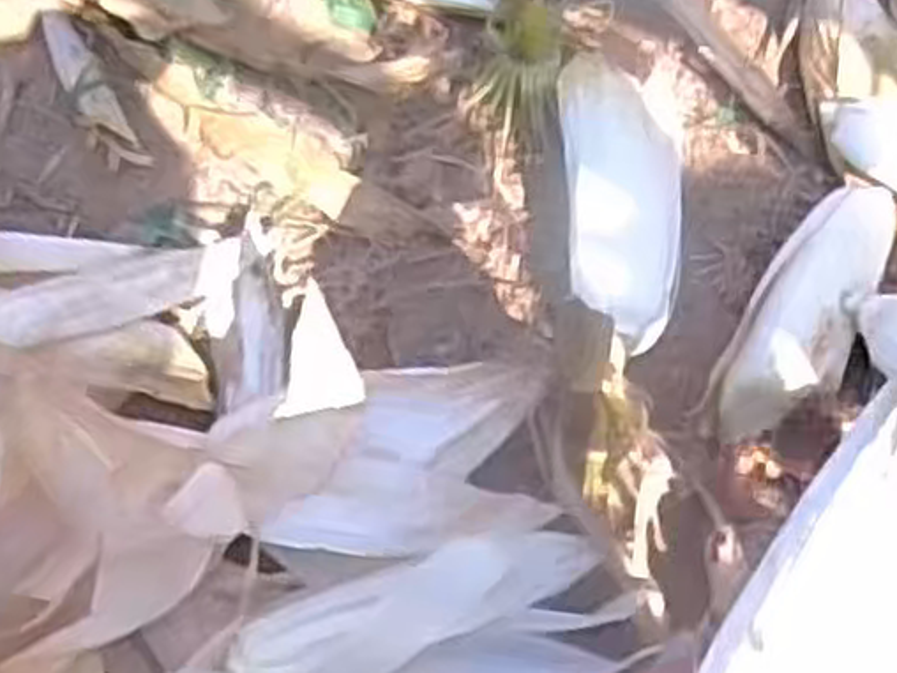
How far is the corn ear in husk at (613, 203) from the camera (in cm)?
85.1
